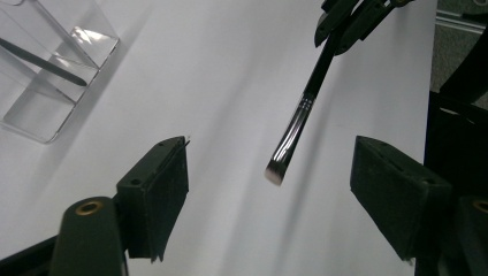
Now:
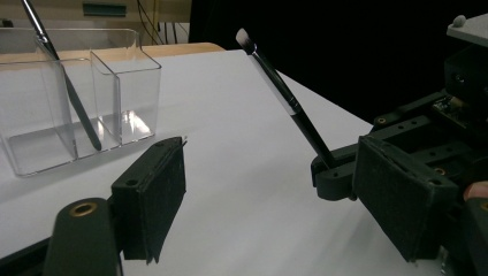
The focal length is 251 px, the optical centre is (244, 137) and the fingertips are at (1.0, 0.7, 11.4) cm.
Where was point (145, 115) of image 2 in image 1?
[93, 24]
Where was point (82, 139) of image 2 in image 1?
[62, 84]
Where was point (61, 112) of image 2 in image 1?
[16, 69]
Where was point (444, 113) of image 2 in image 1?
out of view
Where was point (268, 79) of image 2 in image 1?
out of view
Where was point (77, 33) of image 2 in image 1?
out of view
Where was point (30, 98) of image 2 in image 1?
out of view
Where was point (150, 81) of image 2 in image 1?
out of view
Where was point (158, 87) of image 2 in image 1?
out of view
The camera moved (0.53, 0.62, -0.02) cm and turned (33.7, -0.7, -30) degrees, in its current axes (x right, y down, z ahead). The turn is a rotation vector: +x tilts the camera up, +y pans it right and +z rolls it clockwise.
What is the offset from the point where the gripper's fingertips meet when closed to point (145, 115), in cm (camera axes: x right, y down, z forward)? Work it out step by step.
In image 1: (93, 24)
Lens distortion: small
With the camera's turn undone = (93, 24) rotated by (-33.7, 0.7, 30) degrees = (148, 123)
Parallax in y = 123 - 115 = 8 px, too small to triangulate
Depth by eye ≈ 26.2 cm
Right of the camera = (x - centre x) · depth / focal length = (145 - 244) · 26.2 / 251 = -10.3 cm
Down from the camera = (y - centre y) · depth / focal length = (115 - 137) · 26.2 / 251 = -2.3 cm
From the fingertips = (right, down, depth) - fingertips = (-10.3, -2.3, 26.2) - (1.0, 0.7, 11.4) = (-11.3, -3.0, 14.8) cm
Between the fingers? no
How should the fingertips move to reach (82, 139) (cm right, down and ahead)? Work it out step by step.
In image 1: (62, 84)
Lens distortion: small
With the camera's turn undone = (62, 84) rotated by (-33.7, 0.7, 30) degrees = (86, 147)
Parallax in y = 147 - 139 = 8 px, too small to triangulate
Depth by eye ≈ 22.5 cm
Right of the camera ≈ -14.7 cm
Down from the camera ≈ 0.2 cm
From the fingertips = (right, down, depth) - fingertips = (-14.7, 0.2, 22.5) - (1.0, 0.7, 11.4) = (-15.7, -0.5, 11.1) cm
Between the fingers? no
